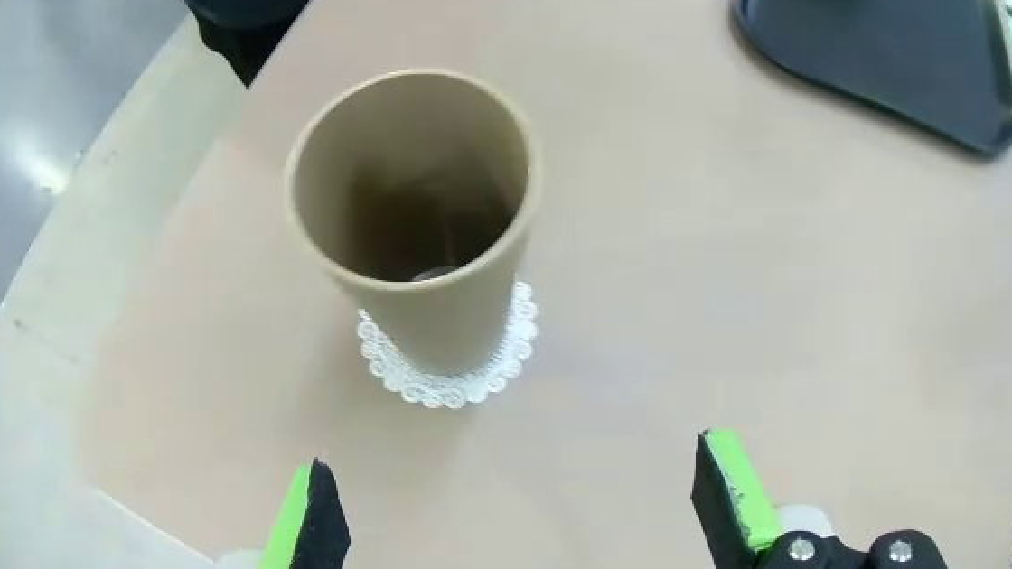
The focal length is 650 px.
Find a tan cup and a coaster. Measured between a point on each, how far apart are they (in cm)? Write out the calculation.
Tan cup: at (414, 176), depth ≈ 29.0 cm
Coaster: at (431, 391), depth ≈ 34.8 cm
Offset across the image ≈ 10.7 cm
Depth offset = 34.8 − 29.0 = 5.8 cm
Total distance = √(offset across the image² + depth offset²) = √(10.7² + 5.8²) = 12.2 cm
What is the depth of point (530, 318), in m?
0.362
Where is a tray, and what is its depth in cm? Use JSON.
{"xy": [900, 35], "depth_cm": 43.4}
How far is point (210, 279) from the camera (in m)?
0.384
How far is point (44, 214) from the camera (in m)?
1.468
